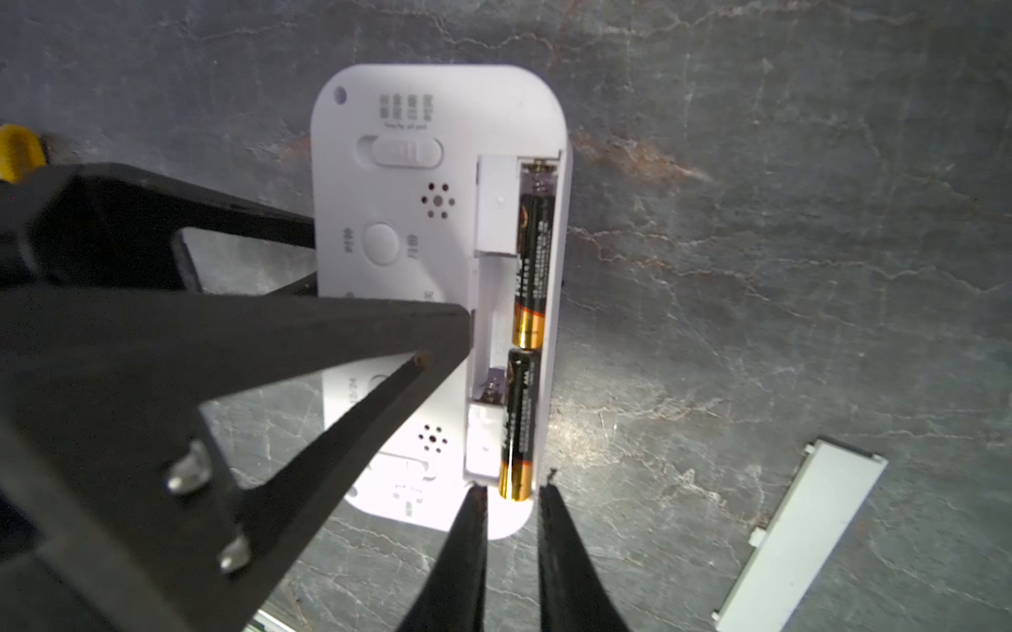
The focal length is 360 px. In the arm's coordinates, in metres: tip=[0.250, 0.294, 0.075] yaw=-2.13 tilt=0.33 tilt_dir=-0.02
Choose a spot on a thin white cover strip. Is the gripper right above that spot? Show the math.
Thin white cover strip: at (794, 535)
Spot straight below the gripper: (536, 402)
Offset right in the picture ~ 0.108 m
Offset up in the picture ~ -0.044 m
Picture right, in the arm's axes = (cos(yaw), sin(yaw)) = (cos(-2.13), sin(-2.13)) = (-0.531, -0.848)
Picture up, in the arm's axes = (-sin(yaw), cos(yaw)) = (0.848, -0.531)
Move = offset right * picture right + offset up * picture up = 0.108 * (-0.531, -0.848) + (-0.044) * (0.848, -0.531) = (-0.095, -0.068) m
Goal = tip + move = (0.250, 0.294) + (-0.095, -0.068) = (0.155, 0.226) m
Length of the move = sqrt((-0.095)**2 + (-0.068)**2) = 0.117 m
Lined up (within 0.02 m)? 0.117 >= 0.02, so no
